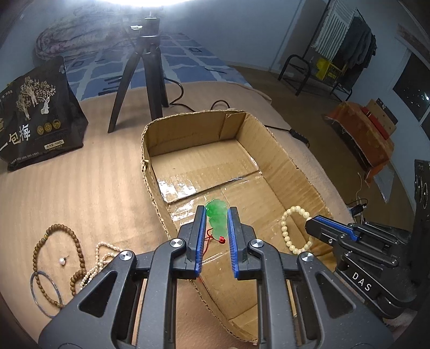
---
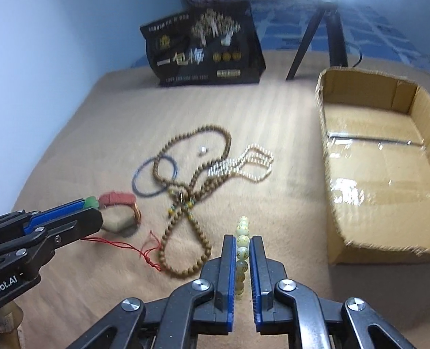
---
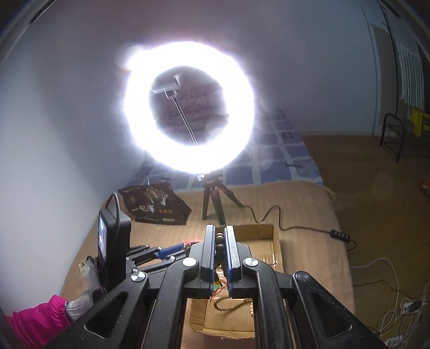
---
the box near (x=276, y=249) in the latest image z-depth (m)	0.337
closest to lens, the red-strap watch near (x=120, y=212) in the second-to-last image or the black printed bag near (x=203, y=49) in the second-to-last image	red-strap watch
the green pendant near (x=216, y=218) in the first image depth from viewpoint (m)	0.132
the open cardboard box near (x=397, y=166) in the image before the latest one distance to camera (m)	0.208
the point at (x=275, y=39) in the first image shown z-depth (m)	1.321
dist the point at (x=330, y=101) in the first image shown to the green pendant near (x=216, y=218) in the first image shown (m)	2.569
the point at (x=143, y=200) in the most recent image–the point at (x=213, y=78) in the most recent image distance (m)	0.456
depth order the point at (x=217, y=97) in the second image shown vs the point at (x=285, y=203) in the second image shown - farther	point at (x=217, y=97) in the second image shown
